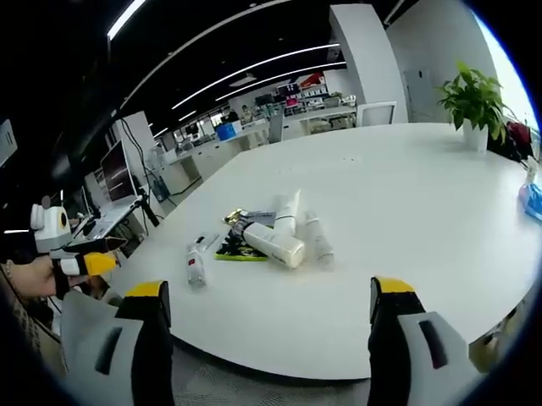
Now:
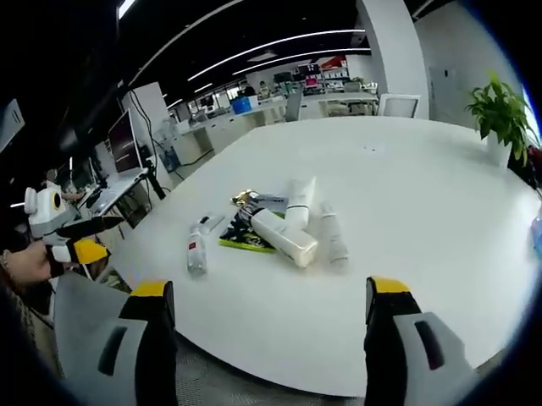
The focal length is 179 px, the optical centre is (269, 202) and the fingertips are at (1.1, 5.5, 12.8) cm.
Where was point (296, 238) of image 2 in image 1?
[285, 243]
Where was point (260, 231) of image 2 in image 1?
[252, 242]
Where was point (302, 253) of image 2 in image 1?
[292, 255]
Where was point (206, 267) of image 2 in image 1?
[205, 280]
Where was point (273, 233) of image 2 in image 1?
[264, 242]
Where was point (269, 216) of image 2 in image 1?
[259, 228]
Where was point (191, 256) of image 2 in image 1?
[191, 271]
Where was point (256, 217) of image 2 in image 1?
[247, 231]
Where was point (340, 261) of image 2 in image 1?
[326, 257]
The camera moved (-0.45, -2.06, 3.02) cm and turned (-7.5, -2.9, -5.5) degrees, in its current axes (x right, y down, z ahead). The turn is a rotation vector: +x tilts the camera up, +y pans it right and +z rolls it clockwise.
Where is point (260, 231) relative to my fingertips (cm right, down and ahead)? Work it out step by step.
Same point in image 1: (252, 242)
Lens distortion: small
Without the rotation = (252, 242) rotated by (7.5, 2.9, 5.5) degrees = (259, 217)
Shift in y = 217 - 231 = -14 px
Pixels from centre = 217 - 202 = 15 px
Depth = (focal length * move down - pixels from centre * move ahead) / shift = (179 * (-2.06) - 15 * 3.02) / (-14) = (-368.74 - 45.3) / (-14) = -414.04 / (-14) = 29.6 cm
Right of the camera = (x - centre x) * depth / focal length = (260 - 269) * 29.6 / 179 = -1.5 cm
Down from the camera = (y - centre y) * depth / focal length = (231 - 202) * 29.6 / 179 = 4.8 cm
Offset = (right, down, depth) - fingertips = (-1.5, 4.8, 29.6) - (1.1, 5.5, 12.8) = (-2.6, -0.7, 16.8) cm
If I closed now, would that point be between the fingertips? no
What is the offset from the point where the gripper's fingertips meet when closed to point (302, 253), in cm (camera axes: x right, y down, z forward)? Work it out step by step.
Same point in image 1: (292, 255)
Lens distortion: small
Without the rotation = (292, 255) rotated by (7.5, 2.9, 5.5) degrees = (296, 233)
Shift in y = 233 - 253 = -20 px
Pixels from centre = 233 - 202 = 31 px
Depth = (focal length * move down - pixels from centre * move ahead) / shift = (179 * (-2.06) - 31 * 3.02) / (-20) = (-368.74 - 93.62) / (-20) = -462.36 / (-20) = 23.1 cm
Right of the camera ~ 4.5 cm
Down from the camera ~ 6.8 cm
Offset = (right, down, depth) - fingertips = (4.5, 6.8, 23.1) - (1.1, 5.5, 12.8) = (3.4, 1.3, 10.3) cm
If I closed now, would that point be between the fingertips? no
